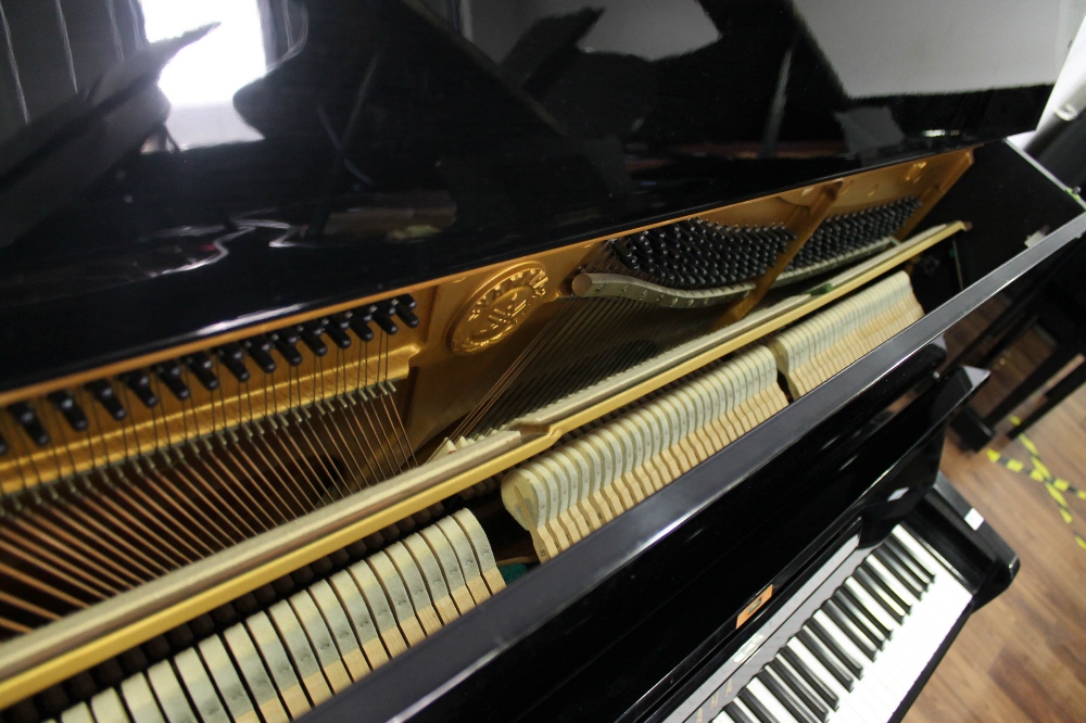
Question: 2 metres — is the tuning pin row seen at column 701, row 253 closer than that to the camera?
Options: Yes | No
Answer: Yes

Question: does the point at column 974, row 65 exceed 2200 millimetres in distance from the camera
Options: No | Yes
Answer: No

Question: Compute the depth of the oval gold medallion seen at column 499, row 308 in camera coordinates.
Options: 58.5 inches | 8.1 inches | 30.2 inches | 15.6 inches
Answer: 30.2 inches

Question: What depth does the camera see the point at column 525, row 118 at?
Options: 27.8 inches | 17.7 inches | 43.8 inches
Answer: 27.8 inches

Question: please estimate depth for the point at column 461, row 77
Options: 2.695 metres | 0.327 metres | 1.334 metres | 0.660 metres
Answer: 0.660 metres

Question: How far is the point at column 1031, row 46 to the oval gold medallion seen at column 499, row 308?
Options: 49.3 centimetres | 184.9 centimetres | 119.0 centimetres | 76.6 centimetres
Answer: 119.0 centimetres

